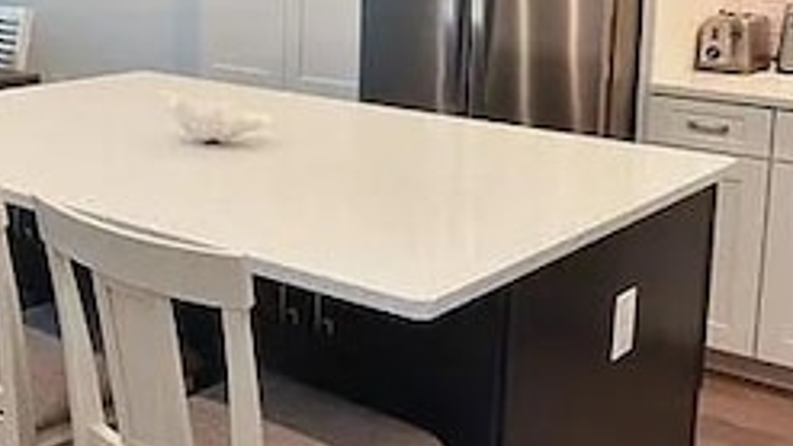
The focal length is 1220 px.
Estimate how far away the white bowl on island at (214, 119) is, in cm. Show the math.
Edges: (174, 117), (269, 126)
True span ≈ 20.8 cm
Span in the image = √((269 - 174)² + (126 - 117)²) = 95 px
Distance = focal length × true span / span in the image = 1220 × 20.8 / 95 = 267.1 cm
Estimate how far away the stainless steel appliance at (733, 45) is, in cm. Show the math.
Edges: (694, 41), (774, 41)
True span ≈ 25.3 cm
Span in the image = 774 - 694 = 80 px
Distance = focal length × true span / span in the image = 1220 × 25.3 / 80 = 385.8 cm
